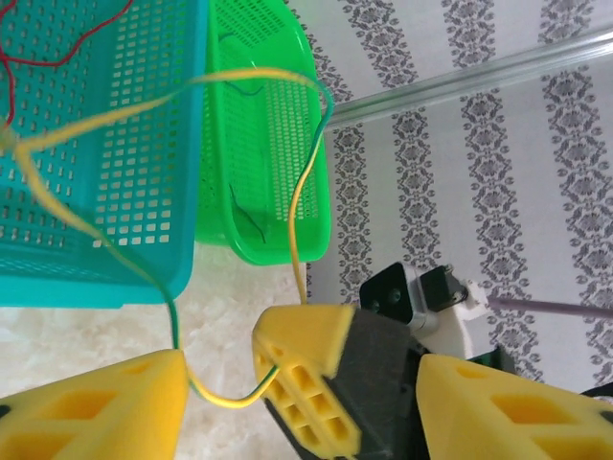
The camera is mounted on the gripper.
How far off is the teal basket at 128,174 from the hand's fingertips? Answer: Distance from the claw tips to the teal basket at 128,174 is estimated at 11.7 in.
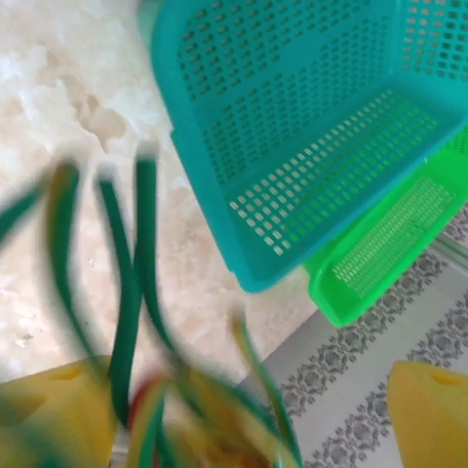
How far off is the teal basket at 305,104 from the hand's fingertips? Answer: Distance from the claw tips to the teal basket at 305,104 is estimated at 14.1 in.
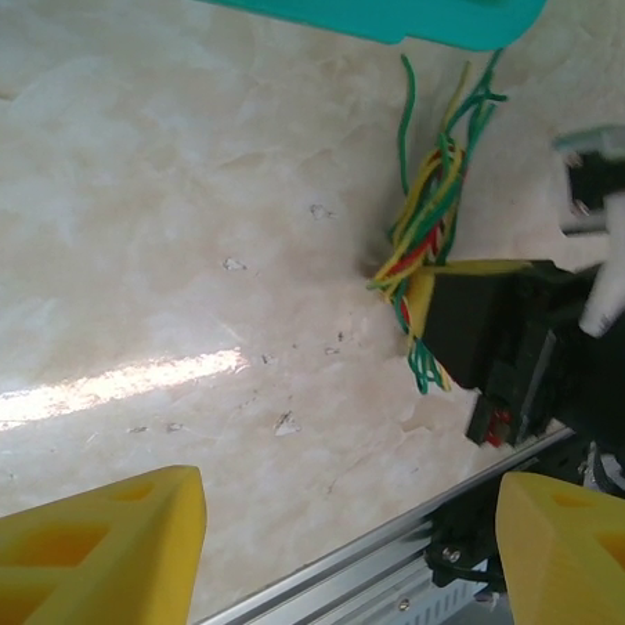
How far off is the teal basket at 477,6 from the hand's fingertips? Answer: Distance from the claw tips to the teal basket at 477,6 is estimated at 5.6 in.
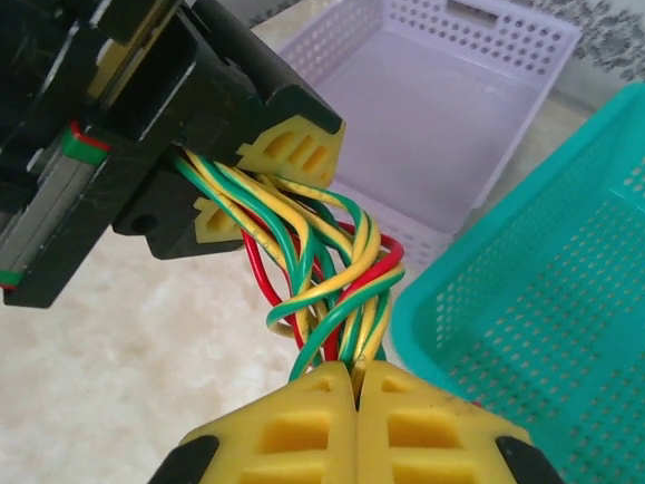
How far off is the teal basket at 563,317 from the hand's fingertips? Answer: Distance from the claw tips to the teal basket at 563,317 is estimated at 13.1 in.
